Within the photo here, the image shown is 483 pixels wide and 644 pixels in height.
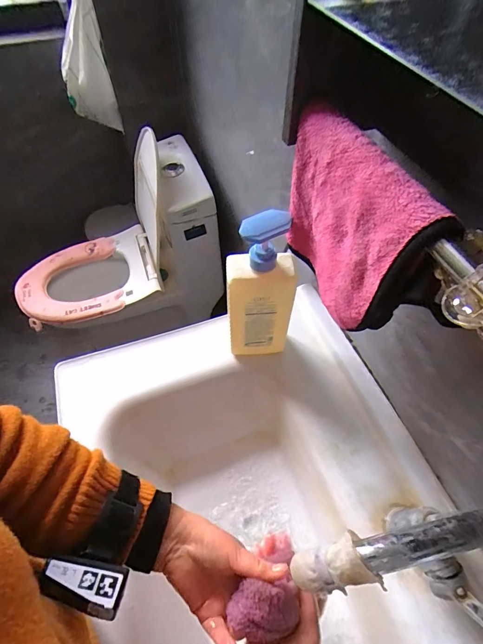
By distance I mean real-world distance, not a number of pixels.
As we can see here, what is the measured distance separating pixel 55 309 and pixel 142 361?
752mm

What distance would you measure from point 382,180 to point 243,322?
0.289 meters

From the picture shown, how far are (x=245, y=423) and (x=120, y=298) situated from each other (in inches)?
29.59

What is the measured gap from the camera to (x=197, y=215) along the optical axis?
39.63 inches

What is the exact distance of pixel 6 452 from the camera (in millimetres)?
304

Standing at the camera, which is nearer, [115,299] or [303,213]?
[303,213]

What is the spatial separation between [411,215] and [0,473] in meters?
0.377

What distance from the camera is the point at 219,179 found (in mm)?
1247

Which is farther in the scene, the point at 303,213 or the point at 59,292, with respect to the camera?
the point at 59,292

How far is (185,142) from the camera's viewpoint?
115.1 centimetres

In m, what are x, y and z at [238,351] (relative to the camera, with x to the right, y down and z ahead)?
(-0.005, 0.048, 0.584)

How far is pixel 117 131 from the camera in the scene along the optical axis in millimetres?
1196

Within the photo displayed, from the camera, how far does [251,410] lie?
628mm

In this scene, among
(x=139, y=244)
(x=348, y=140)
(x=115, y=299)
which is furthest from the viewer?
(x=139, y=244)

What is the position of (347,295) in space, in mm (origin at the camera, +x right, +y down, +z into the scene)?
(100, -25, 335)

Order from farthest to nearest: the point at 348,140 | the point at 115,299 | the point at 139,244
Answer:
the point at 139,244 > the point at 115,299 > the point at 348,140

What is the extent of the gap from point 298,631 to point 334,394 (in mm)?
326

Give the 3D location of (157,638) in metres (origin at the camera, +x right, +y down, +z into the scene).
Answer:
(-0.103, 0.384, 0.430)

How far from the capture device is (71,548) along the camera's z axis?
1.003ft

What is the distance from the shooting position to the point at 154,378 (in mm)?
677

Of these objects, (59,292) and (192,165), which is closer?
(192,165)

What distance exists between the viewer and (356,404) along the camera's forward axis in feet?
1.859

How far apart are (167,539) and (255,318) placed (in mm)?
286
